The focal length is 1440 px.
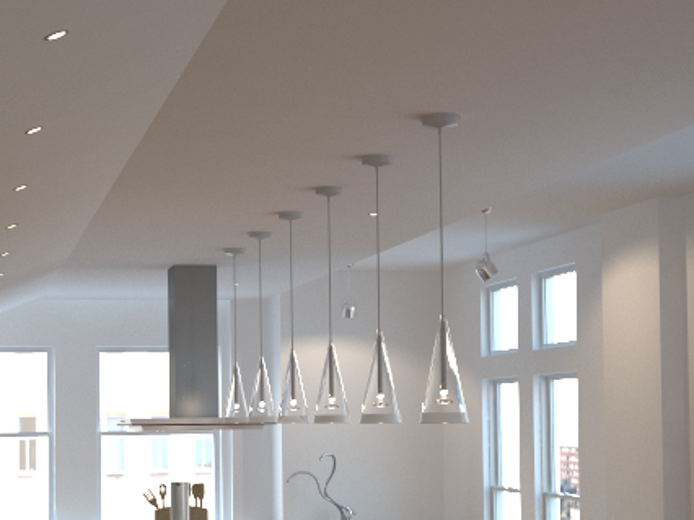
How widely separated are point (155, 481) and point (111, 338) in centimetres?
122

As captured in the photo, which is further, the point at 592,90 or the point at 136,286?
the point at 136,286

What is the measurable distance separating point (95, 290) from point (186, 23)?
24.2 ft

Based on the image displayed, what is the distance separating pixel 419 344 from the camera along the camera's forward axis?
11552 mm

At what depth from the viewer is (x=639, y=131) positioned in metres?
5.11

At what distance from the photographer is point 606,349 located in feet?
27.6

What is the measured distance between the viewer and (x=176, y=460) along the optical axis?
11.6m

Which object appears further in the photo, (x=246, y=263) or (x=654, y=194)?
(x=246, y=263)

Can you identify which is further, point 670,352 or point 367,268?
point 367,268

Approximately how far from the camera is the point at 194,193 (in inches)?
244

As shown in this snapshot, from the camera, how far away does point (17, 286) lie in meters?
9.16

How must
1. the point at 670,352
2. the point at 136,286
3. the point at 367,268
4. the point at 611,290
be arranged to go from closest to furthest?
1. the point at 670,352
2. the point at 611,290
3. the point at 136,286
4. the point at 367,268

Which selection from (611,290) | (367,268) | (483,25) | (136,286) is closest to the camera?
(483,25)

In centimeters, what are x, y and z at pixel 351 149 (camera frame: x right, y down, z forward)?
(1, -40, 528)

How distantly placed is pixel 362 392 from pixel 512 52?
759cm

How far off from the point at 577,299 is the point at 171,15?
6.12 metres

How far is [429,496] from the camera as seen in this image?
11.4 meters

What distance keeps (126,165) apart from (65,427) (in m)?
6.20

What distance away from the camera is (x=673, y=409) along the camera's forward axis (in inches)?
306

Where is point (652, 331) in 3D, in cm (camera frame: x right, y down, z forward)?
(162, 39, 788)

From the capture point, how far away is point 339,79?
420 centimetres

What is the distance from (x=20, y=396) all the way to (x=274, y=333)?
2101mm

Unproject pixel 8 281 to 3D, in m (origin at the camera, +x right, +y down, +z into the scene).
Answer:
(-2.04, 0.12, 8.59)
